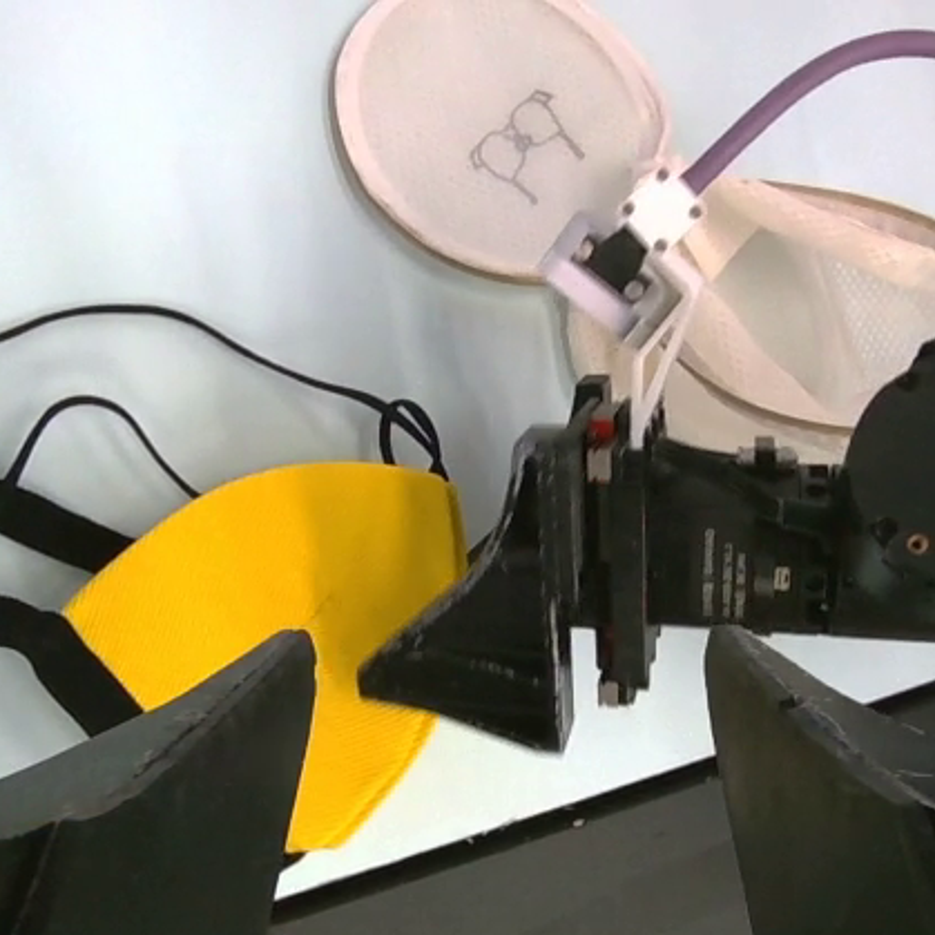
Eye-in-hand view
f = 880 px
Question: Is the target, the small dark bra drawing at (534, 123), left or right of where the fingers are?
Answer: Right.

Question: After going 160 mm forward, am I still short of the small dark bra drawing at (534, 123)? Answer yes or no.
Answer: Yes.

